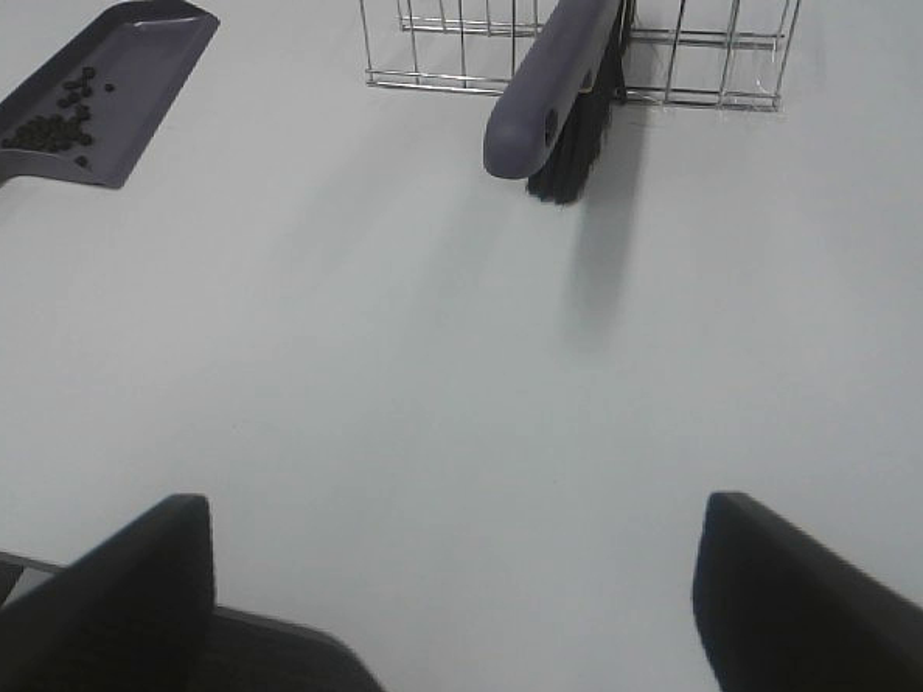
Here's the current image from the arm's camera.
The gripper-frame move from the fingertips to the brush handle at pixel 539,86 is 2 inches right, 2 inches up and 10 inches forward.
